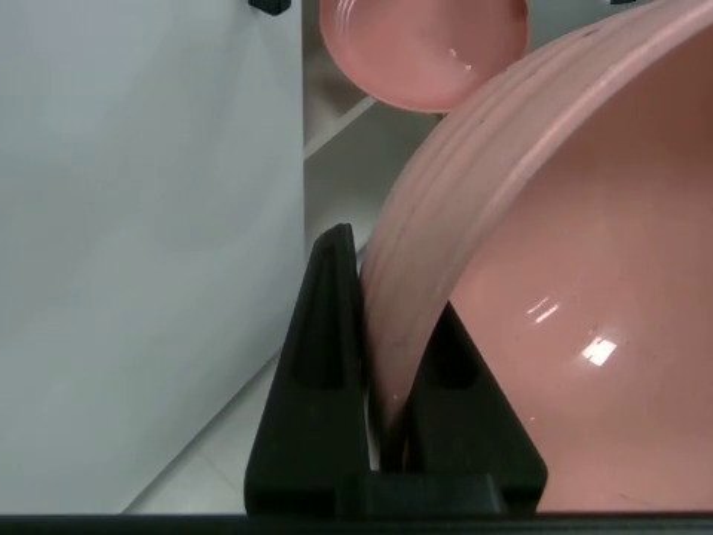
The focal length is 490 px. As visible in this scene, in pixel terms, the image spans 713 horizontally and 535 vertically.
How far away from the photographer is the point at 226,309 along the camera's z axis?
42.4 cm

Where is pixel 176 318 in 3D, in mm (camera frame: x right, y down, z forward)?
(-139, 39, 366)

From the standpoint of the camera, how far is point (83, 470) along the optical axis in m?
0.382

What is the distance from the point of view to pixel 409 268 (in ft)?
0.260

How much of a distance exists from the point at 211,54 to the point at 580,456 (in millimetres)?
246

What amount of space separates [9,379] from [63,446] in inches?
4.17

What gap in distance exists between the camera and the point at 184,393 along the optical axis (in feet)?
1.482

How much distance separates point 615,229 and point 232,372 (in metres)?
0.444

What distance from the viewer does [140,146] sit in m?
0.248

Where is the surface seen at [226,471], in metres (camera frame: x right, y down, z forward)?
(-0.178, 0.279, 0.649)

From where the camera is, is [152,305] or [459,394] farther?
[152,305]

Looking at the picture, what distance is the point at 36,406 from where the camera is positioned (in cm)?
29.2

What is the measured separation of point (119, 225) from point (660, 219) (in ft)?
0.827

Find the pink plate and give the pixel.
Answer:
(422, 54)

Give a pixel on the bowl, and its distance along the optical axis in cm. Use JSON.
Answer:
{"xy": [600, 254], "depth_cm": 15.1}

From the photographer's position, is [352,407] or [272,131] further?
[272,131]

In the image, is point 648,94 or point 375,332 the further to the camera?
point 648,94

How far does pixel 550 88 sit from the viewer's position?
2.98 inches

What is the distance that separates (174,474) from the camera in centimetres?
63.5
